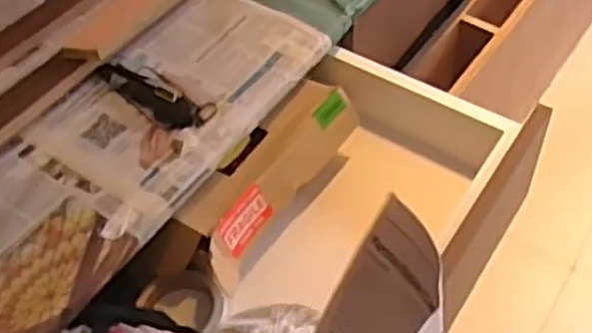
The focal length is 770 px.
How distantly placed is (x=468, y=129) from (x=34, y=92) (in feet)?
1.708

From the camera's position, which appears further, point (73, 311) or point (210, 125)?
point (210, 125)

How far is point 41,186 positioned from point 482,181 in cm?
48.1

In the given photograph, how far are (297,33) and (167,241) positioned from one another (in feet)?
1.005

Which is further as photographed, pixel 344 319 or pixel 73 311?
pixel 73 311

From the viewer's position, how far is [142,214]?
2.666 ft

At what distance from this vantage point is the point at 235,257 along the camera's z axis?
2.851ft

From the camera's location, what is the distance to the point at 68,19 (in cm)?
100.0

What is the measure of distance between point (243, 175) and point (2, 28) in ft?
1.225

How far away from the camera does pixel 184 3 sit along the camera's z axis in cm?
100.7

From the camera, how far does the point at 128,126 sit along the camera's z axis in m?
0.884

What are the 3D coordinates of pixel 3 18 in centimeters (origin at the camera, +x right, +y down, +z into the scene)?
(-37.4, -19.0, 99.7)

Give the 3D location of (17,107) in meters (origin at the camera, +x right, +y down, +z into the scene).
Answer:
(-0.319, -0.069, 0.899)

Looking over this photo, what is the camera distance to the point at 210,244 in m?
0.825

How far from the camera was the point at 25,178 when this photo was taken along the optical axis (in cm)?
84.6

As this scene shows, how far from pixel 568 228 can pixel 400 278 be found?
1.288 meters

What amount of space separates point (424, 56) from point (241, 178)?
0.649 meters

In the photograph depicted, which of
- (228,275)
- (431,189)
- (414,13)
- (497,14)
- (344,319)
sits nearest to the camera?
(344,319)

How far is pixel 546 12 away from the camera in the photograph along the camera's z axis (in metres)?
1.514

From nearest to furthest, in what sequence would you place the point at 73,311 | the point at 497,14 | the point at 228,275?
the point at 73,311, the point at 228,275, the point at 497,14

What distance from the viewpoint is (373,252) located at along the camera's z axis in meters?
0.533

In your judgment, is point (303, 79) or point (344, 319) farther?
point (303, 79)

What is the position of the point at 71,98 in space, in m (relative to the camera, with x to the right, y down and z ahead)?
(-0.261, -0.080, 0.908)
